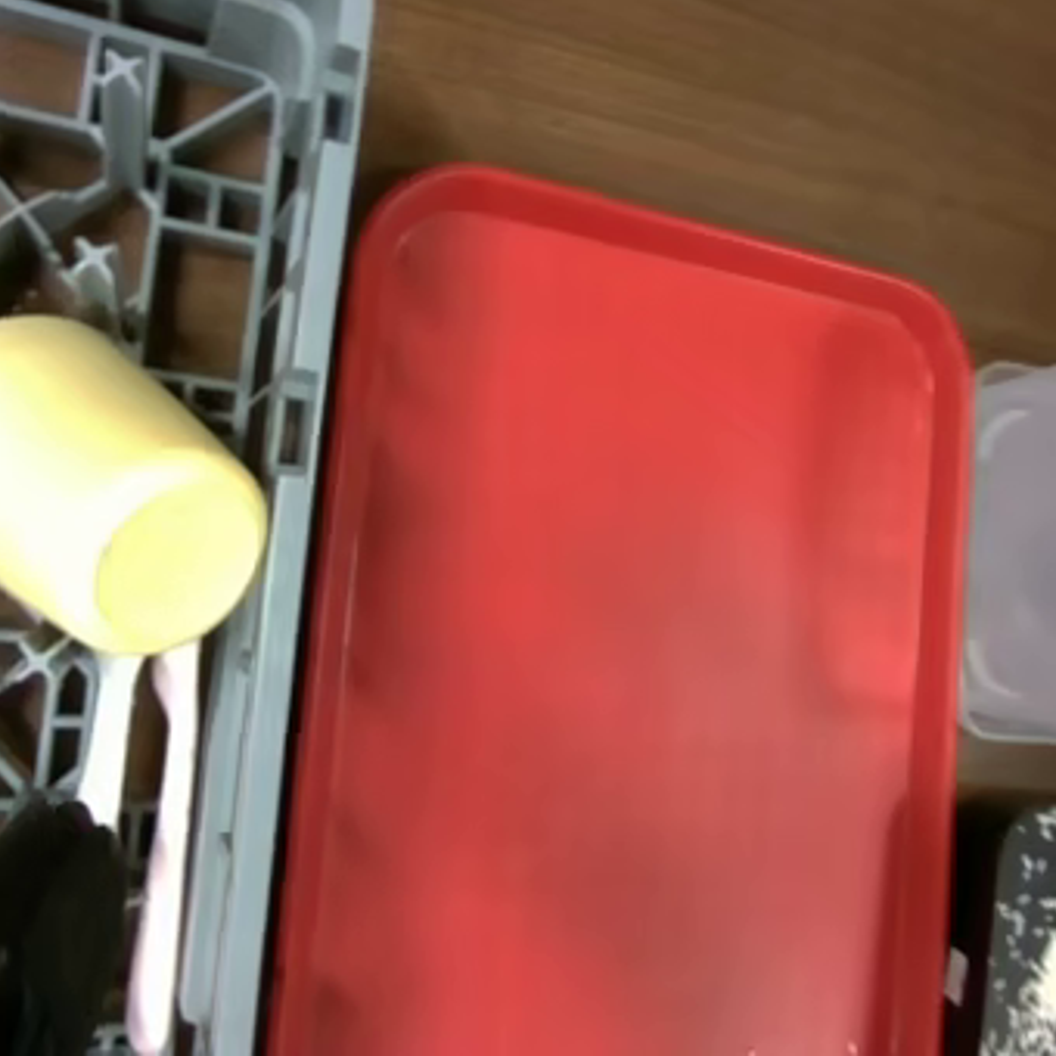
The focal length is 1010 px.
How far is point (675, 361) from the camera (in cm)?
43.4
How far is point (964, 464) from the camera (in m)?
0.48
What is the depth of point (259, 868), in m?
0.26
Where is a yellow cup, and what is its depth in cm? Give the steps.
Position in the image: (88, 498)
Edge pixels: (3, 590), (153, 384)
Size in pixels = √((153 − 3)² + (590 − 384)²) = 255 px
Real size ≈ 6.3 cm
Depth = focal length × real size / size in pixels = 1010 × 6.3 / 255 = 25.0 cm
